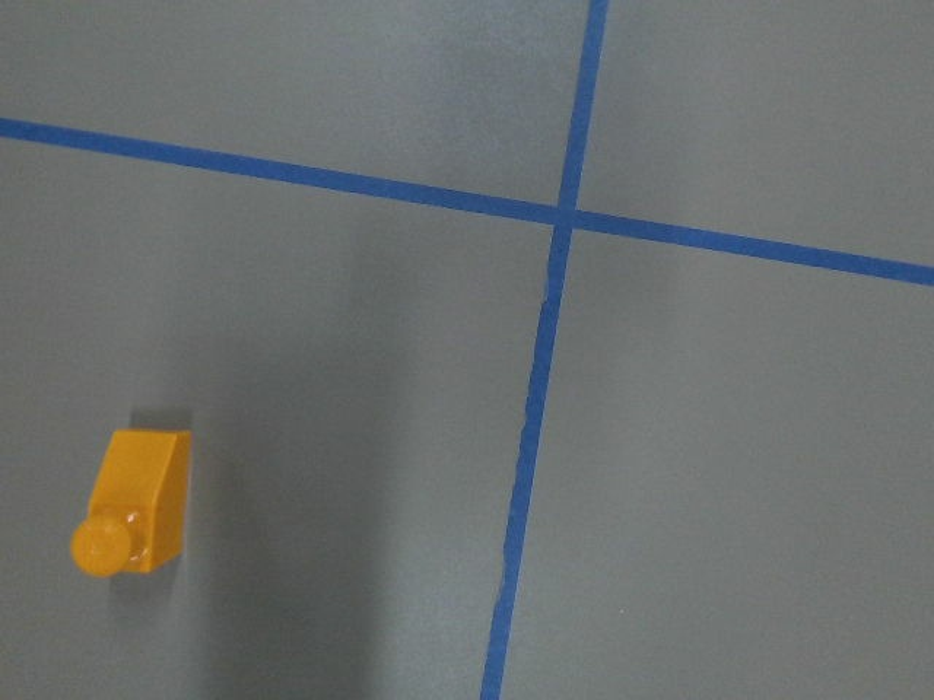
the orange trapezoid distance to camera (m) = 0.309
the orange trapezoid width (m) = 0.045
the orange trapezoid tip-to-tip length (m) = 0.066
